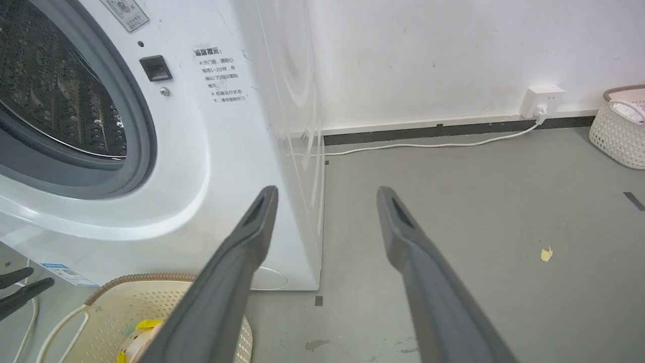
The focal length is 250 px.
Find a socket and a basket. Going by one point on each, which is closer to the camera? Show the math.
Socket: at (542, 95), depth: about 73.8 cm
Basket: at (137, 298), depth: about 46.5 cm
Compare the depths: 46.5 < 73.8
Closer to the camera: basket
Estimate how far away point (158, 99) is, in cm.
25.8
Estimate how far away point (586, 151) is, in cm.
73.7
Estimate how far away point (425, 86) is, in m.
0.727
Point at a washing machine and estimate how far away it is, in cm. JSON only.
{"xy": [159, 109], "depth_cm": 26.6}
